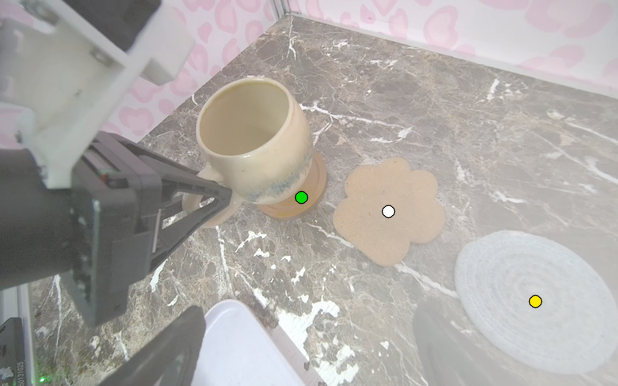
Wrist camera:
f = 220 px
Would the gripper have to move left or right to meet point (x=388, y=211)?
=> Right
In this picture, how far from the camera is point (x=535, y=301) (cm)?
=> Roughly 18.5 cm
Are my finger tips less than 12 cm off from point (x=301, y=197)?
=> No
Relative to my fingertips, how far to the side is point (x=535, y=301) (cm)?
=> 19.8 cm to the right
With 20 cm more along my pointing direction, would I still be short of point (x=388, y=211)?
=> No
